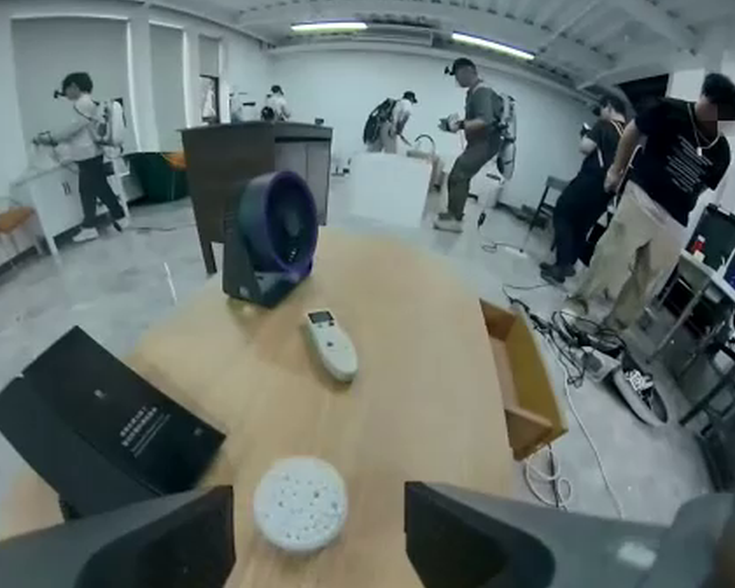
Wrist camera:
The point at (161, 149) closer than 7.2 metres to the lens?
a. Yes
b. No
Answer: a
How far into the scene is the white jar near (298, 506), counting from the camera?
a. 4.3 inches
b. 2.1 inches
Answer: a
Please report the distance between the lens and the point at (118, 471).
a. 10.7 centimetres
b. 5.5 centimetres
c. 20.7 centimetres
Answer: a
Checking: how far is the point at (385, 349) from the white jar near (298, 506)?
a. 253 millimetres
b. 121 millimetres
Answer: a
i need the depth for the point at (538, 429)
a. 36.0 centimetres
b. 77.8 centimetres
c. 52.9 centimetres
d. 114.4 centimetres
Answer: a
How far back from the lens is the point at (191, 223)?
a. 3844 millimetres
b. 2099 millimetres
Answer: b
